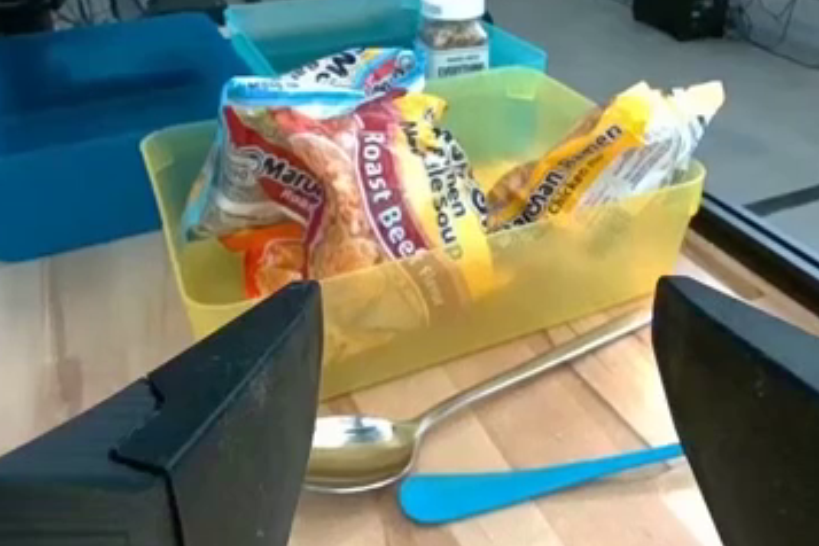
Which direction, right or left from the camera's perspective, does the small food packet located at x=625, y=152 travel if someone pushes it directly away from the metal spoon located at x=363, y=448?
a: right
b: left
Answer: a
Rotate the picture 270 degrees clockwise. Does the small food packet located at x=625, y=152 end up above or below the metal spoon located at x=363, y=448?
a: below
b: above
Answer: b
